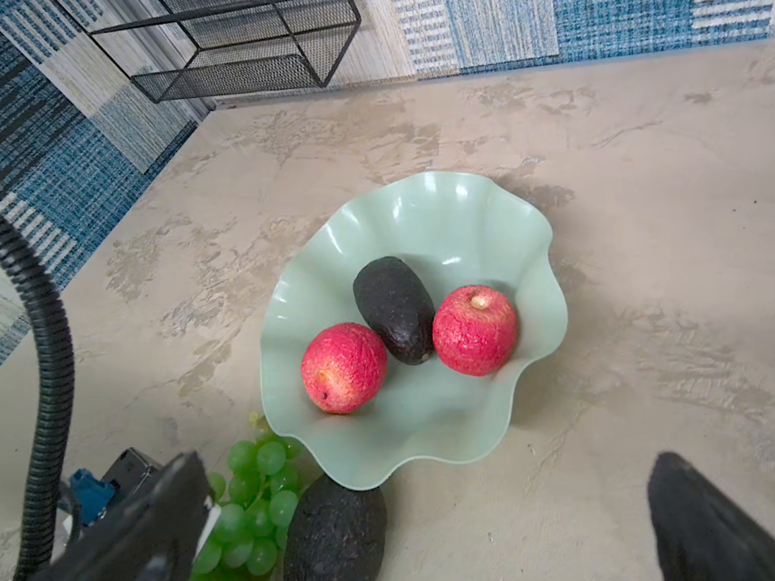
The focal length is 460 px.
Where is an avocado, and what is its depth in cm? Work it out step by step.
Pixel: (392, 297)
Opposite edges: (368, 263), (429, 357)
Apparent size = sqrt((429 - 368)^2 + (357 - 263)^2) = 112 px
True size ≈ 8.4 cm
Depth = focal length * true size / apparent size = 460 * 8.4 / 112 = 34.5 cm
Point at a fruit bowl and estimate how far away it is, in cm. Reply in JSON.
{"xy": [468, 235], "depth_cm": 37.5}
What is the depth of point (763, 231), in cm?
32.5
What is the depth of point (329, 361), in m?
0.30
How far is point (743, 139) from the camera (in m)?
0.38
